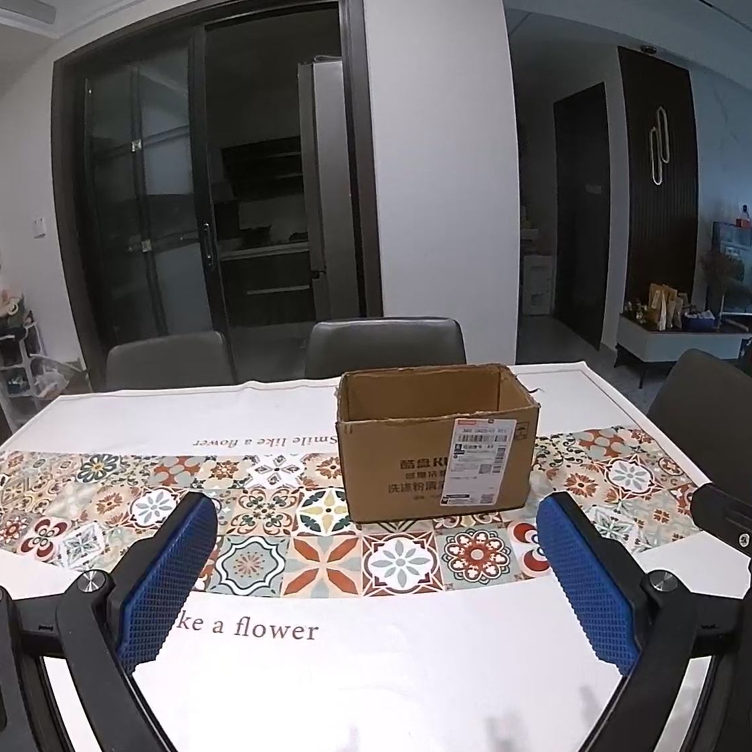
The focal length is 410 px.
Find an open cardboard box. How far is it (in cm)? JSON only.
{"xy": [435, 445], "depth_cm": 45.8}
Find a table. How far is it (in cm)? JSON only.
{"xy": [382, 683], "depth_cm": 30.5}
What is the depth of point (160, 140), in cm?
144.5
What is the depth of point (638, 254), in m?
2.28
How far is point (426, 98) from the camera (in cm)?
132.7
